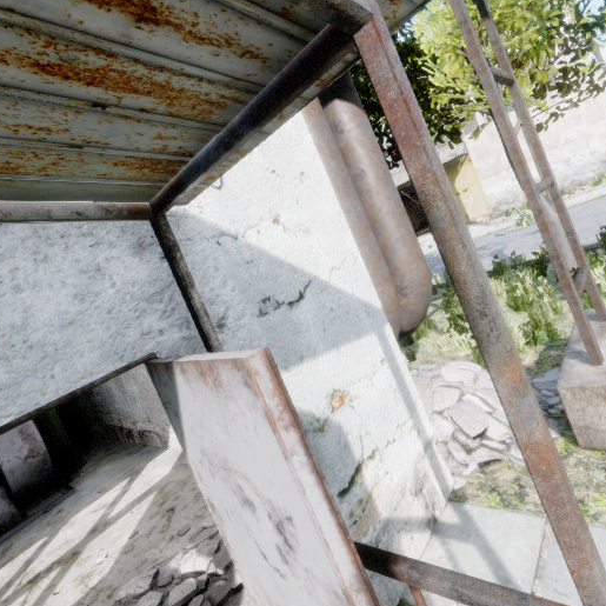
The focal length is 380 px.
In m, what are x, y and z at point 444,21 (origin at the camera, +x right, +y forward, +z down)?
(2.25, 5.66, -4.48)

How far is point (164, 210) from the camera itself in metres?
1.90

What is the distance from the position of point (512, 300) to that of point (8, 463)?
9.16 metres

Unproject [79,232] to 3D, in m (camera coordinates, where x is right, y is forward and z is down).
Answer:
(-1.08, 1.80, -0.35)

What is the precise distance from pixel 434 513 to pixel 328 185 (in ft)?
9.54

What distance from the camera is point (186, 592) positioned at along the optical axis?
338cm

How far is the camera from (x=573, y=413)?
3247mm

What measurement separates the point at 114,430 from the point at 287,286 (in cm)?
865

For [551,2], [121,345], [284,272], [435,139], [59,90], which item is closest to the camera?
[59,90]

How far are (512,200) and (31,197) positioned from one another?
82.8 feet

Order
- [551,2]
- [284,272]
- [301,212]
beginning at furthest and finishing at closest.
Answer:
[551,2]
[301,212]
[284,272]

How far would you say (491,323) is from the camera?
103 centimetres

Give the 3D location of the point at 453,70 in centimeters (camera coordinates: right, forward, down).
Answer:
(259, 618, -402)

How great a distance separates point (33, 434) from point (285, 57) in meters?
8.04

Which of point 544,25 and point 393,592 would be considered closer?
point 393,592

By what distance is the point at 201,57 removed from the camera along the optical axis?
40.1 inches

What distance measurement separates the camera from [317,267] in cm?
290

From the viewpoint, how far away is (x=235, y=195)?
98.3 inches

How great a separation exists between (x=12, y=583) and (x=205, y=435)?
5684mm

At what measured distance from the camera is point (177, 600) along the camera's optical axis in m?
3.35

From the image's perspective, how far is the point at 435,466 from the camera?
343cm

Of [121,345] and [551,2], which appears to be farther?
[551,2]

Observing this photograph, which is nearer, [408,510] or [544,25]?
[408,510]
